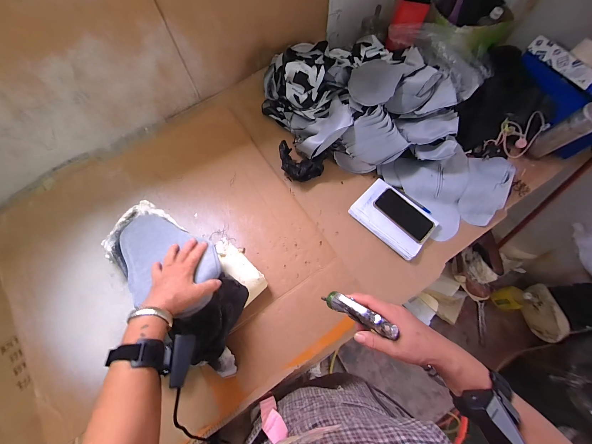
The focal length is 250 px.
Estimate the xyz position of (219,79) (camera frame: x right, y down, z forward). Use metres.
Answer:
(-0.246, -0.458, 0.811)

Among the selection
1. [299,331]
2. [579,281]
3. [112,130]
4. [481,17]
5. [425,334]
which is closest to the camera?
[425,334]

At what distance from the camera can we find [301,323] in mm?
596

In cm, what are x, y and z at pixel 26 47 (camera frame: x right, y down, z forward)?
(-55.5, -35.8, 51.9)

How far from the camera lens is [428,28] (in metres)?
0.78

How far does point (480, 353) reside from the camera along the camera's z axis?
4.397 ft

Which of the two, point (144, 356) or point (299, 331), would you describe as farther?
point (299, 331)

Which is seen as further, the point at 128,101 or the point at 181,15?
the point at 128,101

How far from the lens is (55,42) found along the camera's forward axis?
0.54 m

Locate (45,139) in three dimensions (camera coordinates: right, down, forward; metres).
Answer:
(-0.667, -0.220, 0.672)

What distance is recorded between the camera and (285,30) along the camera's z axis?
79.0cm

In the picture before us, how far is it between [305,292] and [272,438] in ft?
0.96

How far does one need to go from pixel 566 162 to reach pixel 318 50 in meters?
0.91

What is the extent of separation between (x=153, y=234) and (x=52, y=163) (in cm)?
46.3

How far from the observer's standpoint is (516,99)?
854mm

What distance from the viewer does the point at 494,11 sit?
829 mm

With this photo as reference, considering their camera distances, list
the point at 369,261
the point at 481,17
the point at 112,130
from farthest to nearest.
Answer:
the point at 481,17 → the point at 112,130 → the point at 369,261

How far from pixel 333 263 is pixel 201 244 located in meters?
0.33

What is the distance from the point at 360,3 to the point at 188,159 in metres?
0.86

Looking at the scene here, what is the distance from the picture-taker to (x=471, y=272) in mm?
1087

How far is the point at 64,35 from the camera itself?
542mm

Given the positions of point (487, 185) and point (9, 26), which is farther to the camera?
point (487, 185)

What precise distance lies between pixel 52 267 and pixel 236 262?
0.50 metres
